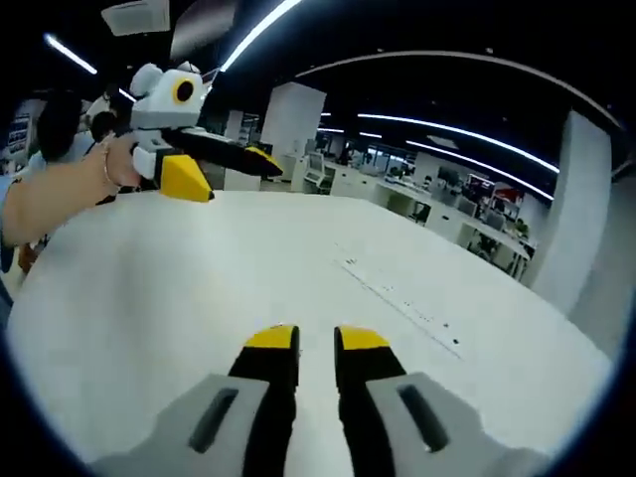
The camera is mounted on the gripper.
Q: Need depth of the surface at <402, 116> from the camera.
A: around 3.43 m
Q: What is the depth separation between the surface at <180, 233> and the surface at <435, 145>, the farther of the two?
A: around 3.40 m
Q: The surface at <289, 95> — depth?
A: around 3.51 m
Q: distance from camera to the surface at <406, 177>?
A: around 3.97 m
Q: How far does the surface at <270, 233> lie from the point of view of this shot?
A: around 0.42 m
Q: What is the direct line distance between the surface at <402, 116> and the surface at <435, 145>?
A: around 1.00 m
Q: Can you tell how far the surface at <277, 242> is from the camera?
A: around 0.38 m
